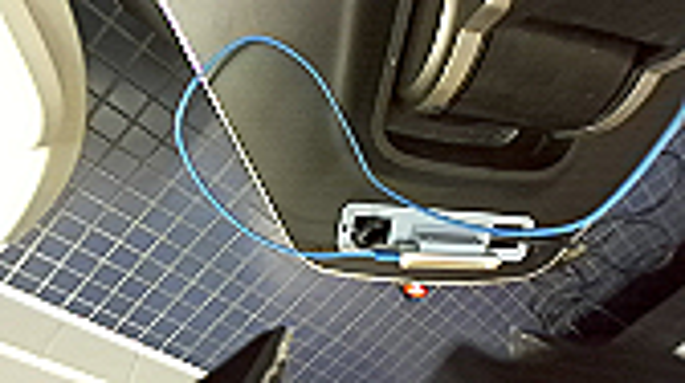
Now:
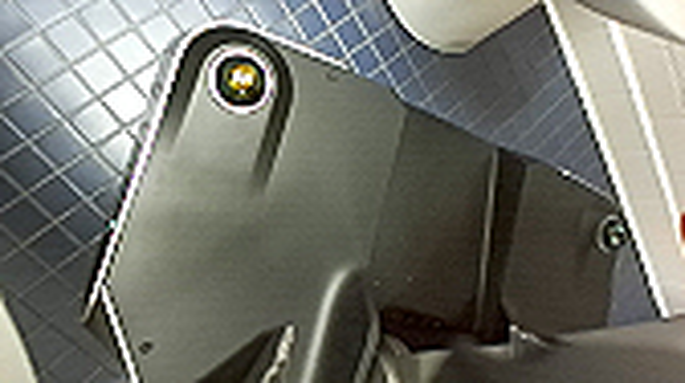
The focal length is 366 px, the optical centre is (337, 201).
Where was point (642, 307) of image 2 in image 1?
out of view
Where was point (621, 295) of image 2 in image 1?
out of view
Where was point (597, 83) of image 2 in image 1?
out of view
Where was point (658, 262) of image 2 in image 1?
out of view
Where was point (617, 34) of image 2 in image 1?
out of view
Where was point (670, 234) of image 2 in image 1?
out of view
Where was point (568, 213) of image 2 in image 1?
out of view
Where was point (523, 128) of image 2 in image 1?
out of view
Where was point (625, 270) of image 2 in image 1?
out of view
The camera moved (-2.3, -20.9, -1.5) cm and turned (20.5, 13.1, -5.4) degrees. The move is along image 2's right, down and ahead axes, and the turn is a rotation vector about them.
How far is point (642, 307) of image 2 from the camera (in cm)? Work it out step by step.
In image 1: out of view, so can't triangulate
Estimated depth ≈ 112.3 cm
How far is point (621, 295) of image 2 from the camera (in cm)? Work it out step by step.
In image 1: out of view, so can't triangulate
Estimated depth ≈ 106.5 cm
